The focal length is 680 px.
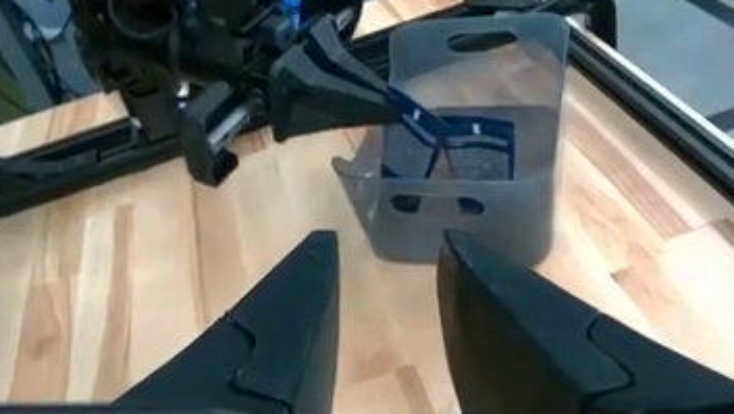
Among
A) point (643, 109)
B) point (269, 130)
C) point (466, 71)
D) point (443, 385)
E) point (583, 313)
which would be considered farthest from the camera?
point (269, 130)

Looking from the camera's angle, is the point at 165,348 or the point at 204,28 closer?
the point at 204,28

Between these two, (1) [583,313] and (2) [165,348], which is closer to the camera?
(1) [583,313]

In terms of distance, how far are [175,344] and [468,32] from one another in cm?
32.8

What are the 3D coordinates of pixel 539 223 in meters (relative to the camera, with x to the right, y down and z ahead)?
(0.104, 0.009, 0.419)

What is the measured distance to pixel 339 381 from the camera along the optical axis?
411 millimetres

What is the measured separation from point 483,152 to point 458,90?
0.601 feet

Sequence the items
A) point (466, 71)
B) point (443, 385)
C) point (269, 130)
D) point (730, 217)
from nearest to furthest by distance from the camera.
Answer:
point (443, 385) < point (730, 217) < point (466, 71) < point (269, 130)

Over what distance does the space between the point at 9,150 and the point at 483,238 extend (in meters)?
0.539

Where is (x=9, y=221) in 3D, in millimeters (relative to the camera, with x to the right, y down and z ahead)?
(-329, 14, 609)

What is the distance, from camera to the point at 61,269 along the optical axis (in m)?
0.542

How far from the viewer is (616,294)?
41.6cm

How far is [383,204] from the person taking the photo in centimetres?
43.3

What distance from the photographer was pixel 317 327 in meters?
0.074

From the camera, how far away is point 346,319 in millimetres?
445

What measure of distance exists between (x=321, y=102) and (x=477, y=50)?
204 mm

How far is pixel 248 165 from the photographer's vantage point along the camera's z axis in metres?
0.593

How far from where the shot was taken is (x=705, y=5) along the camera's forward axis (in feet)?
7.293

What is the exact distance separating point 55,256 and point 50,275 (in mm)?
23

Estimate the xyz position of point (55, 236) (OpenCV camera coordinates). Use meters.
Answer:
(-0.271, 0.025, 0.578)

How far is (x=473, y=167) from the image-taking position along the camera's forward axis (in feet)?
1.358

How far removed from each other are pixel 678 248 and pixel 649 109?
0.433 ft
